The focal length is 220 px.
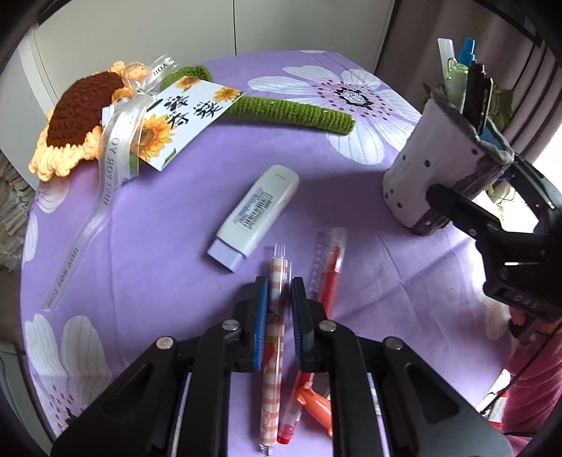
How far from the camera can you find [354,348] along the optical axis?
6.4cm

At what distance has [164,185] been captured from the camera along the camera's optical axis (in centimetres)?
15.6

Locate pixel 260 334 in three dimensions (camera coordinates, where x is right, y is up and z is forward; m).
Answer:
(-0.008, -0.041, 0.077)

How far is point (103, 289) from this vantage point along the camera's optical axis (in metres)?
0.114

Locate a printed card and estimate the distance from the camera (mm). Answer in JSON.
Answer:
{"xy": [183, 116], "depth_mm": 156}

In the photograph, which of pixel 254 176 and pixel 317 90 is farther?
pixel 317 90

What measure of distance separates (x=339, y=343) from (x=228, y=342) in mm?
40

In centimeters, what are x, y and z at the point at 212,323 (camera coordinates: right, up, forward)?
(-4.1, -5.5, 11.4)

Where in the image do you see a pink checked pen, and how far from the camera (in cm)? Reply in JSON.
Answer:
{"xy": [272, 387], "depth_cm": 9.4}

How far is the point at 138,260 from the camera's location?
127 mm

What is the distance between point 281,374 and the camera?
0.104 meters

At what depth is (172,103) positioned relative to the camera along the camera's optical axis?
0.529 ft

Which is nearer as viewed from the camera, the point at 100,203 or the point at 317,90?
the point at 100,203

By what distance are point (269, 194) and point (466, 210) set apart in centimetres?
12.2

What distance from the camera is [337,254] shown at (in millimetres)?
136

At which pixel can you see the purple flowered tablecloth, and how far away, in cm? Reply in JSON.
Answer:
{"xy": [158, 246], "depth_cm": 13.3}

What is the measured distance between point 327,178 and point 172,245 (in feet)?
0.415

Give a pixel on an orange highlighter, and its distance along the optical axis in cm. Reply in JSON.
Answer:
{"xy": [316, 404], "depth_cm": 8.4}

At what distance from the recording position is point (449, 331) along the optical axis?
0.114 m

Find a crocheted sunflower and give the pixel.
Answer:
(80, 109)

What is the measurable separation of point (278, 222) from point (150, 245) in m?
0.094

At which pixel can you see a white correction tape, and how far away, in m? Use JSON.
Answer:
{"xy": [258, 214], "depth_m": 0.130}

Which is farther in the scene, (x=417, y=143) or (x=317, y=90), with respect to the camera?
(x=317, y=90)
